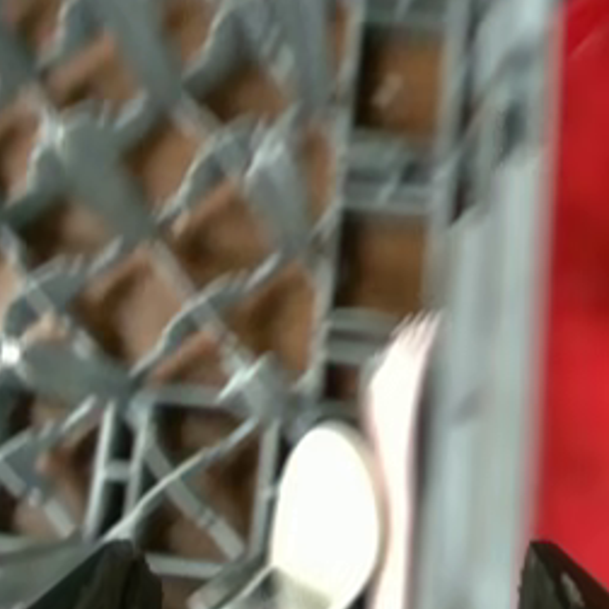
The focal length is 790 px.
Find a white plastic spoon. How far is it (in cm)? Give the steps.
Location: (327, 530)
Endpoints: (273, 577), (365, 584)
Apparent span = √((365 − 273)² + (584 − 577)²) = 92 px
Physical span ≈ 2.7 cm
Distance = focal length × physical span ÷ apparent span = 790 × 2.7 ÷ 92 = 23.2 cm
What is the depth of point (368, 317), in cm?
25.3
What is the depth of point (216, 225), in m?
0.272
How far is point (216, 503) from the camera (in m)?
0.244
